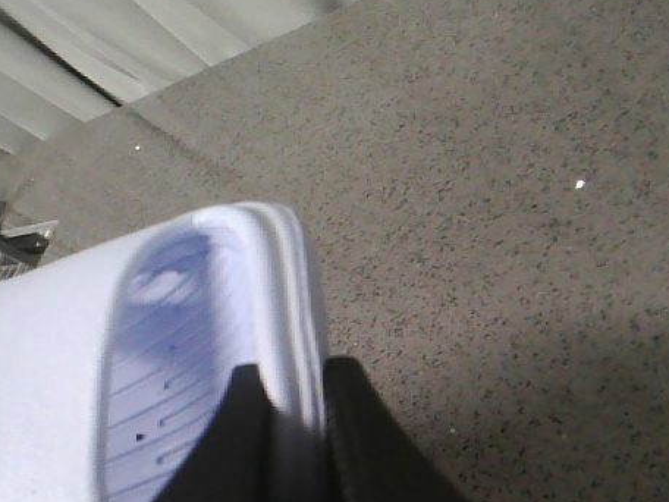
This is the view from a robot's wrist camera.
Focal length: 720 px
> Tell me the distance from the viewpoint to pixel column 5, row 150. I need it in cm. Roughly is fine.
124 cm.
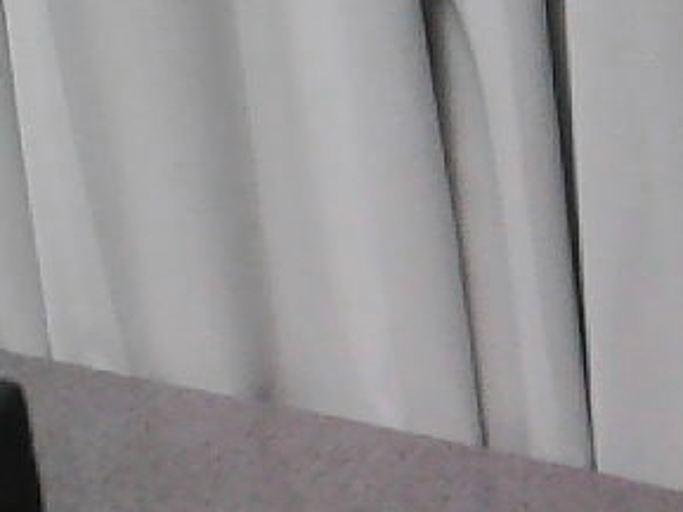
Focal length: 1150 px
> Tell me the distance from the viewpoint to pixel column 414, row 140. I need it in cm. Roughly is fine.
68 cm.
